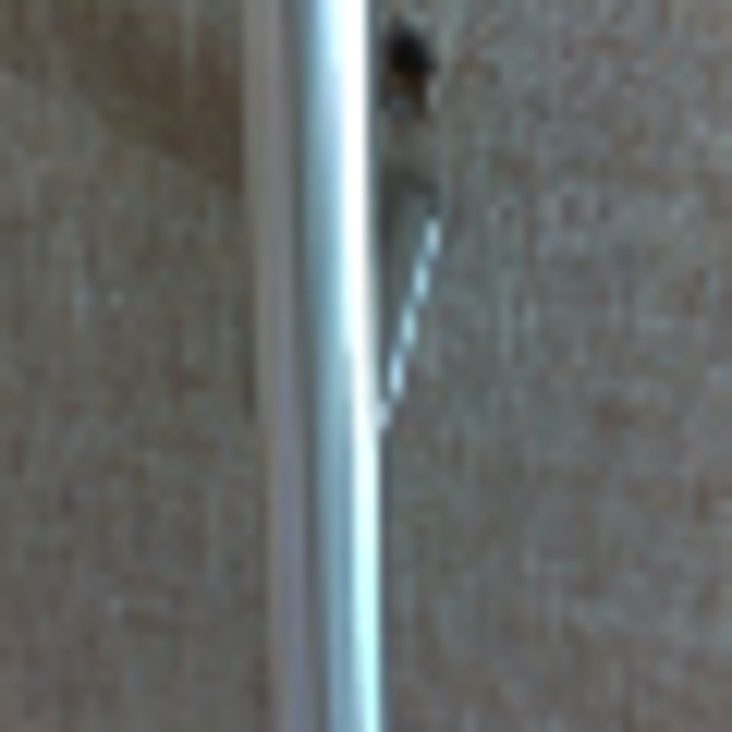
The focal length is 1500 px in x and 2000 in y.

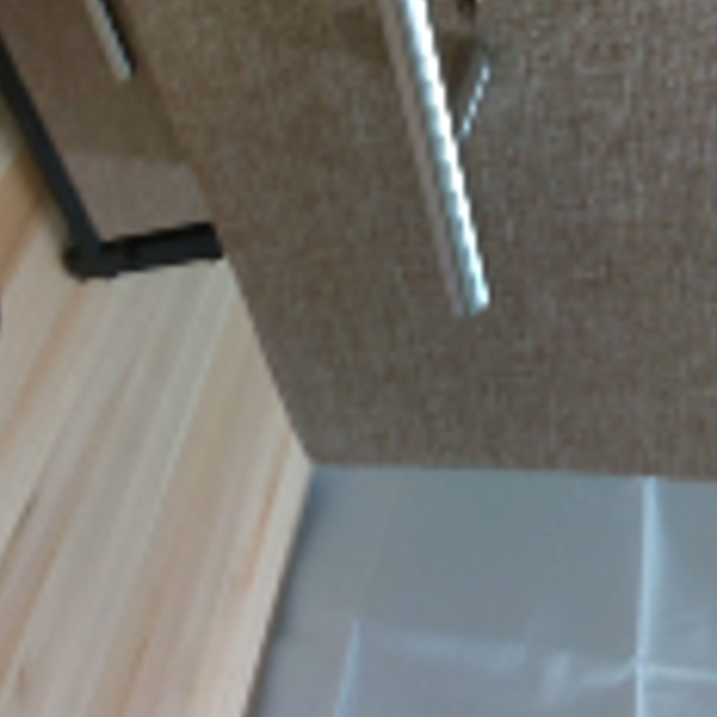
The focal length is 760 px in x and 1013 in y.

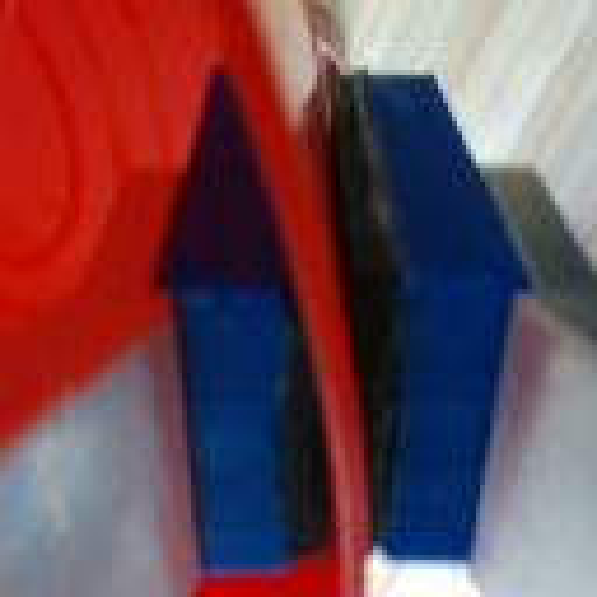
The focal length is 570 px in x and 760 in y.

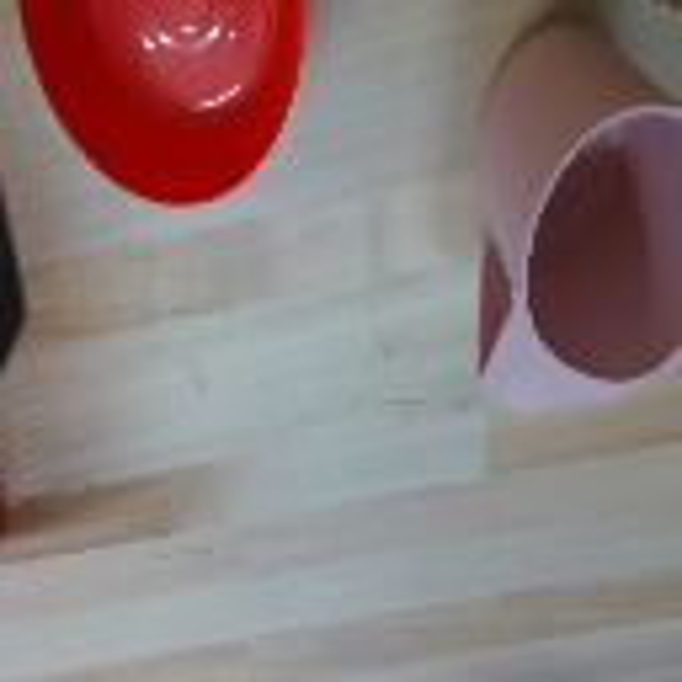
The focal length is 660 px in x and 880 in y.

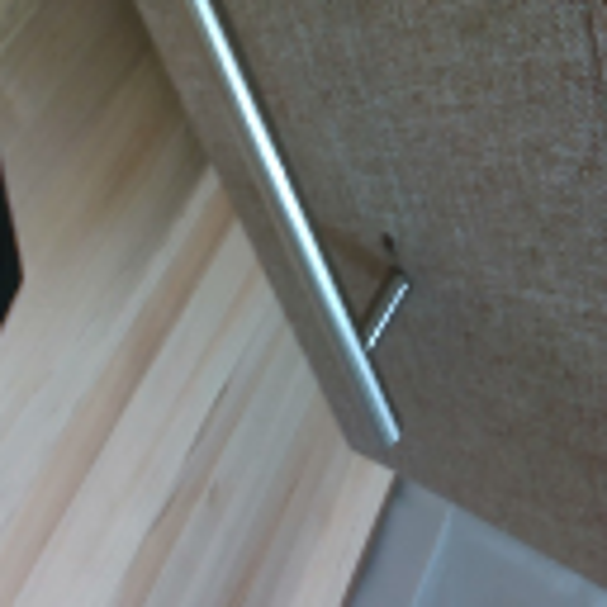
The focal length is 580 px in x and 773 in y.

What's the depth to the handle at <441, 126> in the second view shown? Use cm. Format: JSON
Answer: {"answer_cm": 17.8}
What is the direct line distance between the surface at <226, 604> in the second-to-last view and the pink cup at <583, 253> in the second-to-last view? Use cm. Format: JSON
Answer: {"answer_cm": 26.4}
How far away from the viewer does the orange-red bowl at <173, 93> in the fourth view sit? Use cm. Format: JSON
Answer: {"answer_cm": 31.0}
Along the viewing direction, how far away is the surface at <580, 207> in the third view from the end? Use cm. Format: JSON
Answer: {"answer_cm": 58.9}
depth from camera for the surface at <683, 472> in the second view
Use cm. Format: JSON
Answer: {"answer_cm": 24.6}
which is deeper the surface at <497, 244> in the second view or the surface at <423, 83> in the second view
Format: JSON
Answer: {"answer": "surface at <497, 244> in the second view"}
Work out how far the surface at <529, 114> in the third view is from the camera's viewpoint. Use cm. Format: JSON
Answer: {"answer_cm": 56.3}
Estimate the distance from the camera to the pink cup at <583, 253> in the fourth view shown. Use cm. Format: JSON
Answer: {"answer_cm": 31.7}
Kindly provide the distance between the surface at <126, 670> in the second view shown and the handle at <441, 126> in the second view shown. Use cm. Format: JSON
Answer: {"answer_cm": 43.9}
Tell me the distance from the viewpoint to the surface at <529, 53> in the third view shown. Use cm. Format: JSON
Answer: {"answer_cm": 54.4}
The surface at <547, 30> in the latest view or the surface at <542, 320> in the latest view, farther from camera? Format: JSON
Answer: {"answer": "surface at <542, 320> in the latest view"}
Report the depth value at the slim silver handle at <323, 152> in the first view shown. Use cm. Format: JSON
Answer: {"answer_cm": 12.3}
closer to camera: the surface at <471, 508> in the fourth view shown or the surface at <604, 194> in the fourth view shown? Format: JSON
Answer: {"answer": "surface at <604, 194> in the fourth view shown"}
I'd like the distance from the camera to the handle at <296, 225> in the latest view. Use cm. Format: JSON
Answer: {"answer_cm": 19.0}
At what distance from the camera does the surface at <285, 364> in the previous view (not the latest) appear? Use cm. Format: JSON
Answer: {"answer_cm": 36.1}
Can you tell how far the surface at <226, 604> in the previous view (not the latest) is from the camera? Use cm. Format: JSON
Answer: {"answer_cm": 41.7}
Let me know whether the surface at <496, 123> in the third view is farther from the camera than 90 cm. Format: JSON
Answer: {"answer": false}
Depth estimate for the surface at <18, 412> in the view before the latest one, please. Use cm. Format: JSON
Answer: {"answer_cm": 36.8}
